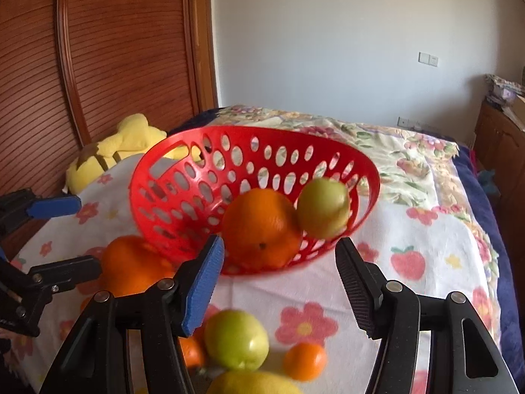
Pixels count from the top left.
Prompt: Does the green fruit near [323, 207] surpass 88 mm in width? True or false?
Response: false

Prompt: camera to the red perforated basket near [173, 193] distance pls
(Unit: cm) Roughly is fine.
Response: 25 cm

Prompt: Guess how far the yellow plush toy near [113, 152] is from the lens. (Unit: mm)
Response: 564 mm

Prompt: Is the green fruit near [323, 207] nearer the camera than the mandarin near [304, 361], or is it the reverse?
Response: the mandarin

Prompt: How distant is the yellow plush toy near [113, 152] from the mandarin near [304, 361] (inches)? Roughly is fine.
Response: 28 in

